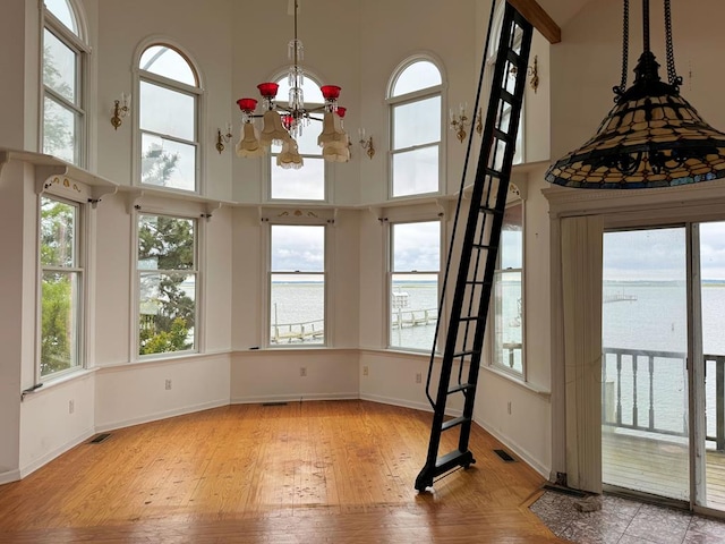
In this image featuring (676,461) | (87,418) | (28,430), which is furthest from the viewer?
(87,418)

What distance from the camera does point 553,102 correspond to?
155 inches

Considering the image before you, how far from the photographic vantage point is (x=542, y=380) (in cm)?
419

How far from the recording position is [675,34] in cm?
342

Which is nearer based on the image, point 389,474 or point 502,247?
point 389,474

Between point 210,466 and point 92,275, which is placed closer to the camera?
point 210,466

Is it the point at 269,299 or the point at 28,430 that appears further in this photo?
the point at 269,299

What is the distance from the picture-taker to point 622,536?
310cm

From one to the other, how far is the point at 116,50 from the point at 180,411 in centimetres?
422

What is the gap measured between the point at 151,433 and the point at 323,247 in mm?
3090

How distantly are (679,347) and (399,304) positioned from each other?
11.5ft

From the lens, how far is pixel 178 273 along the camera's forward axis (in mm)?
5938

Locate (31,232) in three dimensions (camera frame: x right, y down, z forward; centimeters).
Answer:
(-285, -34, 416)

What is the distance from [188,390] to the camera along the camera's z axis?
602 centimetres

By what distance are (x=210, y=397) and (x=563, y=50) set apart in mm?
5474

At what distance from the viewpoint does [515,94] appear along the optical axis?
3805mm

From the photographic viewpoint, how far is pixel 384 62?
21.2 ft

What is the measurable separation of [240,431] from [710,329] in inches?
174

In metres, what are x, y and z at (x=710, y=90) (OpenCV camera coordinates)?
(2.37, -1.24, 3.30)

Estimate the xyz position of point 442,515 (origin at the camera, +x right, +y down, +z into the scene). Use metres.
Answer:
(0.56, 1.70, 3.39)

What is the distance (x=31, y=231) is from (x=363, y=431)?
146 inches

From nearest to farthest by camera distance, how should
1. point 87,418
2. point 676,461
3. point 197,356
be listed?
point 676,461 < point 87,418 < point 197,356

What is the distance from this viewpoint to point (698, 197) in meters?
3.29
